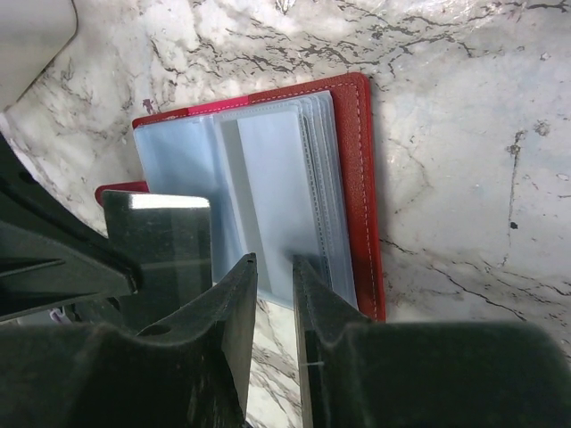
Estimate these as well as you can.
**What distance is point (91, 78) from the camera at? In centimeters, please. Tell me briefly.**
The distance from the camera to point (91, 78) is 24.5 centimeters.

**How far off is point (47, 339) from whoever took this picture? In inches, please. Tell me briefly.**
Point (47, 339) lies at roughly 1.3 inches from the camera.

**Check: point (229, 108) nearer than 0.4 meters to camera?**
yes

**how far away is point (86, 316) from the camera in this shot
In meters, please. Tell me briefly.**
The range from the camera to point (86, 316) is 0.446 meters.

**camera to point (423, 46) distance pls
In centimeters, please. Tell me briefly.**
Seen from the camera, point (423, 46) lies at a depth of 10.9 centimeters.

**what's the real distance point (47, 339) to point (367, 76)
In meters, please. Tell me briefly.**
A string stretched from point (47, 339) to point (367, 76) would measure 0.121 meters.

